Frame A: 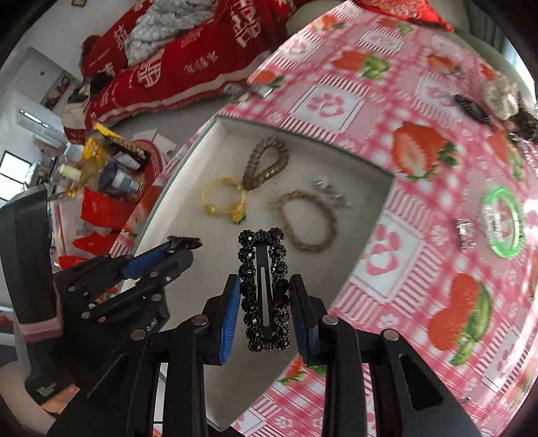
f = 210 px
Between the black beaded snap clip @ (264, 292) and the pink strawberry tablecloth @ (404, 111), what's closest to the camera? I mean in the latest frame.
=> The black beaded snap clip.
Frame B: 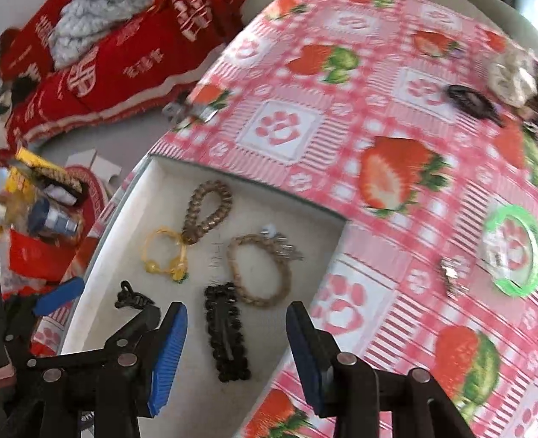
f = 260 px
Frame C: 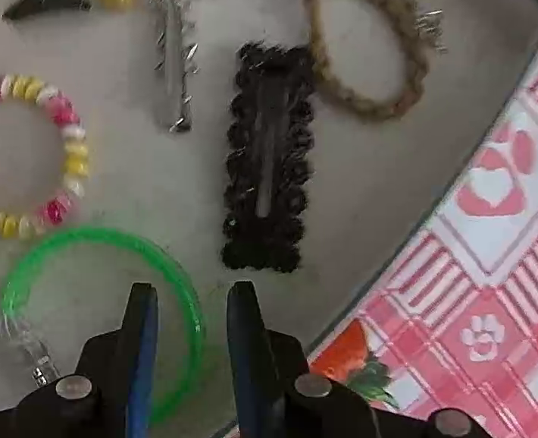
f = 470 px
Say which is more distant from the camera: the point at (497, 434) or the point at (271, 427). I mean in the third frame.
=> The point at (497, 434).
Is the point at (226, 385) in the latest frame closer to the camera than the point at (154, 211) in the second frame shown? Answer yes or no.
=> Yes.
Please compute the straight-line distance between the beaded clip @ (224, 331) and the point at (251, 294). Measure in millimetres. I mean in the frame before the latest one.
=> 37 mm.
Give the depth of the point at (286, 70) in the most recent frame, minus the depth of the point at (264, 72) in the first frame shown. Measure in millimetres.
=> -99 mm.
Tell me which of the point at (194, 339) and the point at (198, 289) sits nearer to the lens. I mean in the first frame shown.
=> The point at (194, 339).
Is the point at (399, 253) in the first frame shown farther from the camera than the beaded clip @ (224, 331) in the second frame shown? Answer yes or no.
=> No.
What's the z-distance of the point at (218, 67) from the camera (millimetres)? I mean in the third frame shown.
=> 167 mm.
